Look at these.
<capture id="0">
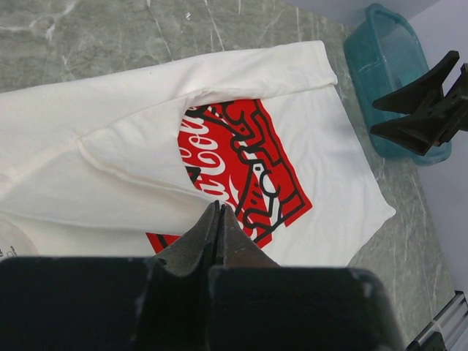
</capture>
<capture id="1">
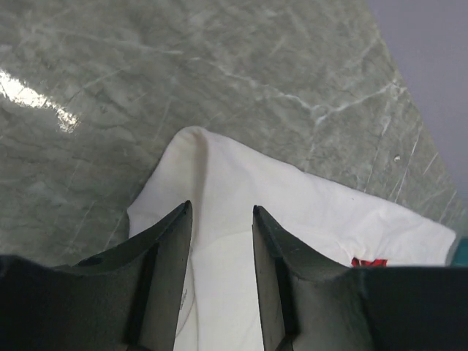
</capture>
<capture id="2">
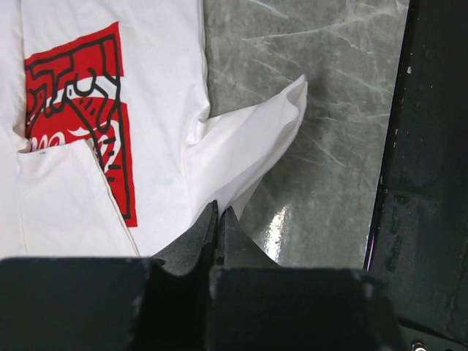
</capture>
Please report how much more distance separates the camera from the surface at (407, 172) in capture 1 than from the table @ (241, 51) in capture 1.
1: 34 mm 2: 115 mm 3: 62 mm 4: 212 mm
4
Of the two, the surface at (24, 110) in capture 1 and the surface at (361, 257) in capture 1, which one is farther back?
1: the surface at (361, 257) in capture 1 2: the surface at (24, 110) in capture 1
1
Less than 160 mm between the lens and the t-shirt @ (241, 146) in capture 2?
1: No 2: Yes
1
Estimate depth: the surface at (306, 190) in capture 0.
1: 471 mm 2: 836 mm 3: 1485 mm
1
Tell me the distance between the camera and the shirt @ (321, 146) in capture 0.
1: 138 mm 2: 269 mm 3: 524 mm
3
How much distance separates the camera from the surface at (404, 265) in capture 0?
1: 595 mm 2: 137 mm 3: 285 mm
1
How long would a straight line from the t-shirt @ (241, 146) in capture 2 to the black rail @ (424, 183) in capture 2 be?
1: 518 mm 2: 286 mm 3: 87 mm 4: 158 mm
4
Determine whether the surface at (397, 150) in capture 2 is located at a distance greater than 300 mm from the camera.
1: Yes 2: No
2
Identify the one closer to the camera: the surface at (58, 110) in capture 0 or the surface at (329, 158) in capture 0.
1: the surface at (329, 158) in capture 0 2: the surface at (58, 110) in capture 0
2
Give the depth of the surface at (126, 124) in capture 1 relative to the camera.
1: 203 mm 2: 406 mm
1
